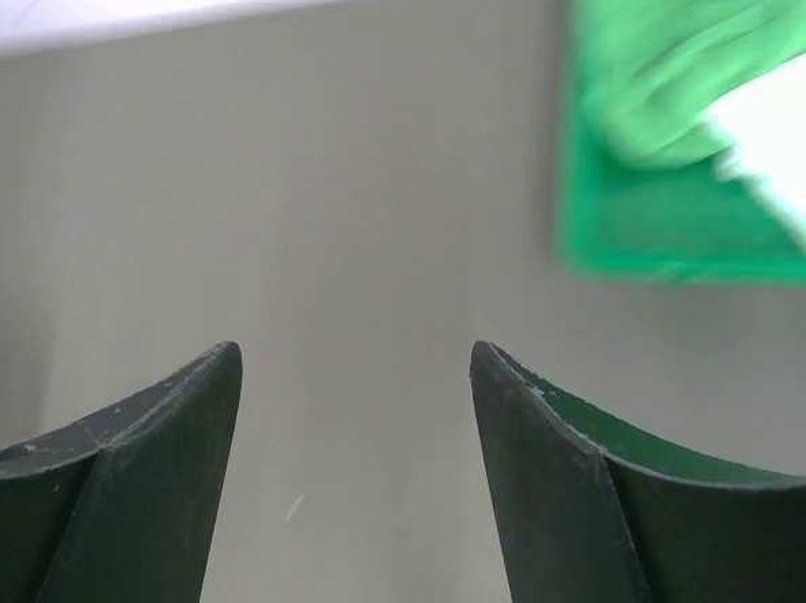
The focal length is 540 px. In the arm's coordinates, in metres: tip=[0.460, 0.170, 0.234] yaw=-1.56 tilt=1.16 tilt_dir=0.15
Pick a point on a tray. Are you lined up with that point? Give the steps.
Tray: at (670, 210)
Spot straight below the gripper: (453, 395)
Gap right in the image ≈ 0.139 m
Gap up in the image ≈ 0.110 m
Image right, in the arm's axes = (cos(yaw), sin(yaw)) = (cos(-1.56), sin(-1.56)) = (0.011, -1.000)
Image up, in the arm's axes = (-sin(yaw), cos(yaw)) = (1.000, 0.011)
Move = gap right × image right + gap up × image up = 0.139 × (0.011, -1.000) + 0.110 × (1.000, 0.011) = (0.112, -0.138) m
New position = tip + move = (0.460, 0.170) + (0.112, -0.138) = (0.572, 0.032) m
Length of the move = √(0.112² + (-0.138)²) = 0.178 m
Lined up (within 0.02 m)? 0.178 ≥ 0.02, so no
